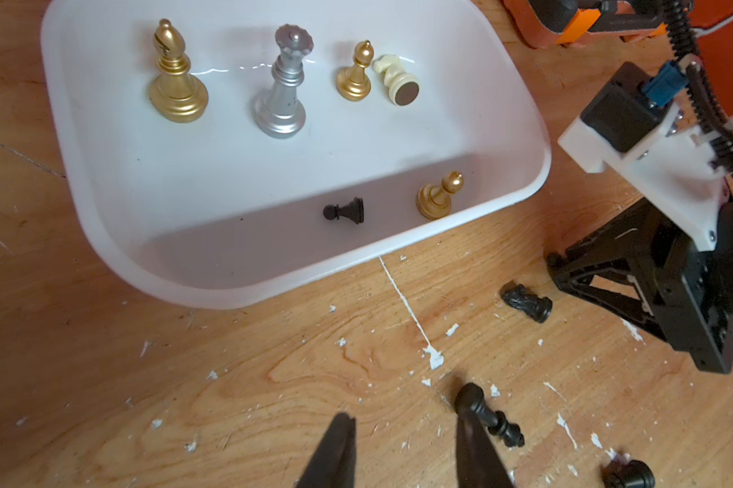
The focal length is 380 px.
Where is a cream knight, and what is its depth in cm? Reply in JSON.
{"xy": [394, 77], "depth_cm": 27.8}
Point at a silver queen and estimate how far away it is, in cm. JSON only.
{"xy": [283, 85], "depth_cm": 20.9}
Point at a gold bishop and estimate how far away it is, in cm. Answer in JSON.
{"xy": [176, 74], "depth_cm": 19.7}
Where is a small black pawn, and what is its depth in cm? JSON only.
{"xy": [345, 209], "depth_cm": 23.2}
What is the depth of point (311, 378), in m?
0.198
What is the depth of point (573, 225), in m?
0.318
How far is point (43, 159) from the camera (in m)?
0.190
